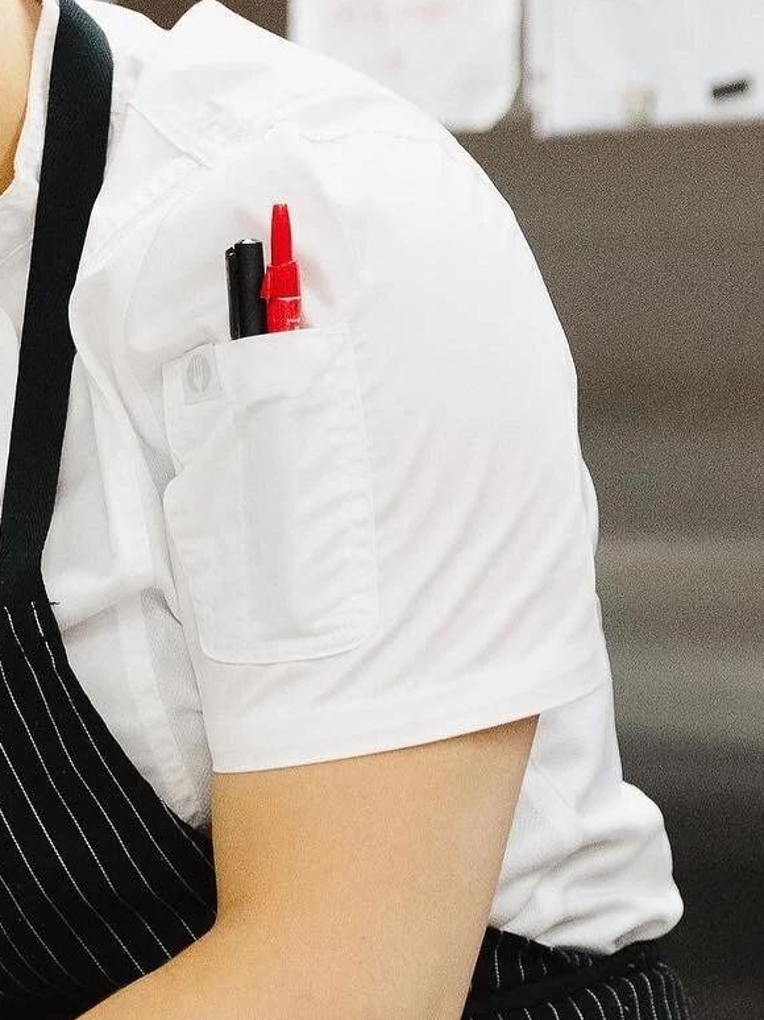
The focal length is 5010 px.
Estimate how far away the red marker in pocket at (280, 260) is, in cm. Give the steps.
Opposite edges: (274, 204), (286, 331)
Physical size ~ 4.9 cm
Apparent size = sqrt((286 - 274)**2 + (331 - 204)**2) = 128 px
Depth = focal length * physical size / apparent size = 5010 * 4.9 / 128 = 191.8 cm
